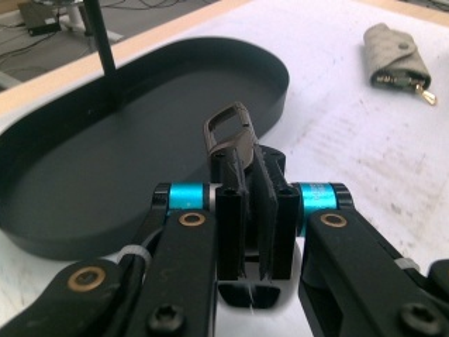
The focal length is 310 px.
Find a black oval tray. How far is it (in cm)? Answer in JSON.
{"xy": [131, 148], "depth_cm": 27.1}
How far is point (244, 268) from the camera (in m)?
0.09
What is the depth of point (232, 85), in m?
0.34
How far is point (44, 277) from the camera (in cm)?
19.6
